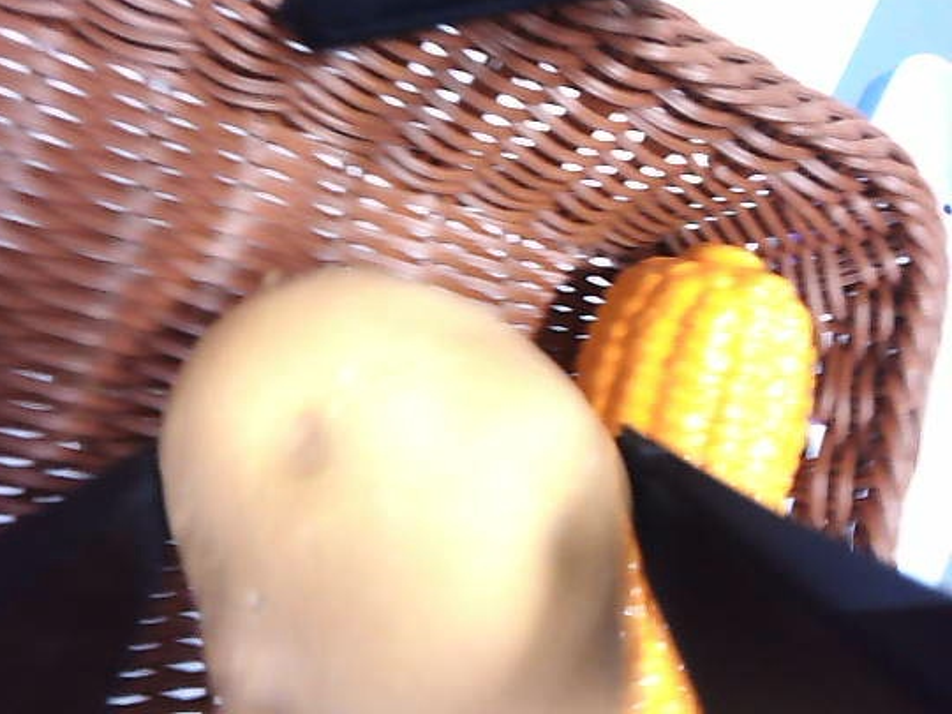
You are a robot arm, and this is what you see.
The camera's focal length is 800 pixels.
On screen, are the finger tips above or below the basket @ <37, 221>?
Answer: In the photo, the finger tips are below the basket @ <37, 221>.
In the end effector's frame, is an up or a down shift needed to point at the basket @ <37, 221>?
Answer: Move the gripper up.
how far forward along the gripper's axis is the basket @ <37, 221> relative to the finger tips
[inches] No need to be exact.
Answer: 2 inches or so.
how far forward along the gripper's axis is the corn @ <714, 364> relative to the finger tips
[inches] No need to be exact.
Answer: 2 inches or so.
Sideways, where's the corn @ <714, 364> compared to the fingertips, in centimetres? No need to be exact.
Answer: I'd say 7 centimetres right.
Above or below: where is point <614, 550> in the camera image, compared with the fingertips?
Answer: Point <614, 550> appears below the fingertips in the camera image.
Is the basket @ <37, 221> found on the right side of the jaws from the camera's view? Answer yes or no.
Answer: no
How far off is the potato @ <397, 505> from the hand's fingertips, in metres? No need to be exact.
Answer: Approximately 0.04 metres.
